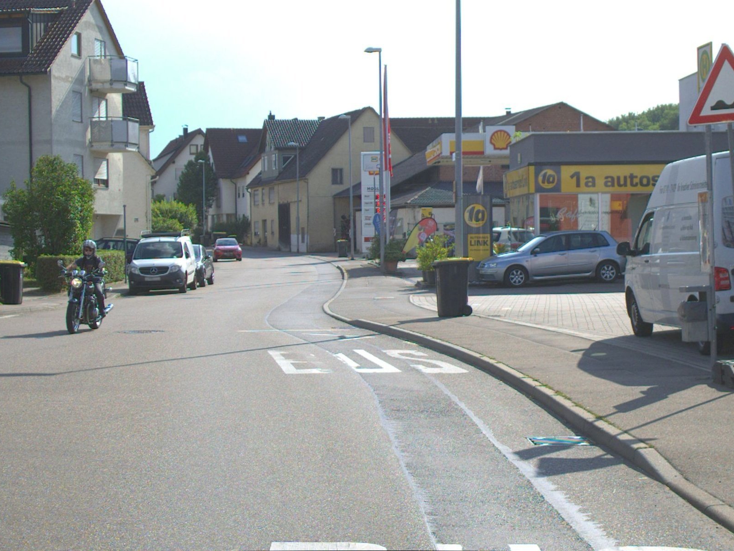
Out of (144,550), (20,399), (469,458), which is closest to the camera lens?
(144,550)

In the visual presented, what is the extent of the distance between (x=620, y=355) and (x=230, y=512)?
36.4 ft

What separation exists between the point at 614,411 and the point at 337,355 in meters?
8.19

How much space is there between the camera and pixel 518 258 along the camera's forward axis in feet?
143

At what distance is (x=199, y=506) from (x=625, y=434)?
13.0 ft

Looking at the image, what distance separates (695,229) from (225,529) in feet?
40.9

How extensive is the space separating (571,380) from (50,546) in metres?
9.31

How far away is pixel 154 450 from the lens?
38.4 ft

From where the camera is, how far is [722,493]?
31.7 ft

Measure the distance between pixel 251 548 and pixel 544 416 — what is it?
6.75 meters

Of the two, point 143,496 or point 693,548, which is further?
point 143,496

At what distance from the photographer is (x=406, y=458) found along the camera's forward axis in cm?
1130

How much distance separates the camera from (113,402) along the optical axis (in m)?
15.2

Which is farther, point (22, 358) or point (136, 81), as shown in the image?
point (136, 81)

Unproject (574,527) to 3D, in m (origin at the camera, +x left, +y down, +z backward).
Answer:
(-1.15, 1.38, -8.72)

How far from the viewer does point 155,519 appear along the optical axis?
8.85 metres

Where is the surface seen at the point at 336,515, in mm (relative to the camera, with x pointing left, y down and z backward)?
(173, 1349, -8893)

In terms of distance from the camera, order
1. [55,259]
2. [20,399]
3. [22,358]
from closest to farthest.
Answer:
[20,399] → [22,358] → [55,259]

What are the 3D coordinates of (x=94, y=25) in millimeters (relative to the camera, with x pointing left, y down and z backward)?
(12116, -11038, -69720)

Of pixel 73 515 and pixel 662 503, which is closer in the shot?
pixel 73 515

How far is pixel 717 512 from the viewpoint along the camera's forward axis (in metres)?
9.13

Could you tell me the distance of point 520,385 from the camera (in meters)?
17.3

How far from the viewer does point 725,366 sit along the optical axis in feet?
51.5
